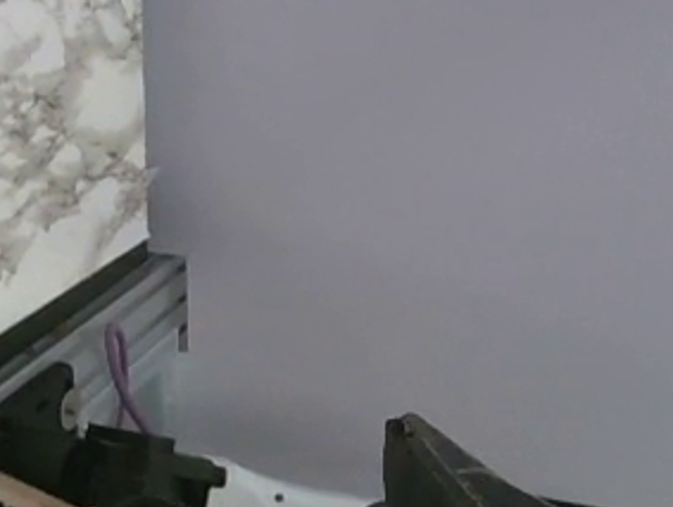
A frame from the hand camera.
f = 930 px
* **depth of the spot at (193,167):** 783 mm.
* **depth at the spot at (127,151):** 713 mm.
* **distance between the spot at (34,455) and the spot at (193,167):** 320 mm.
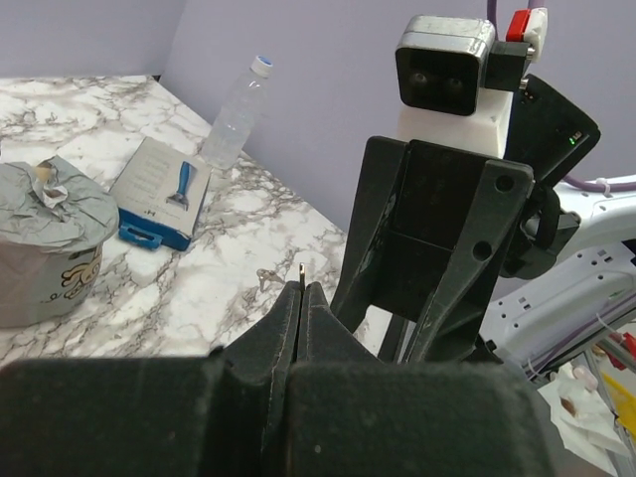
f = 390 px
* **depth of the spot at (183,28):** 822 mm.
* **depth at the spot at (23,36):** 574 mm.
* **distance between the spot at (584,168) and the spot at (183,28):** 830 mm.
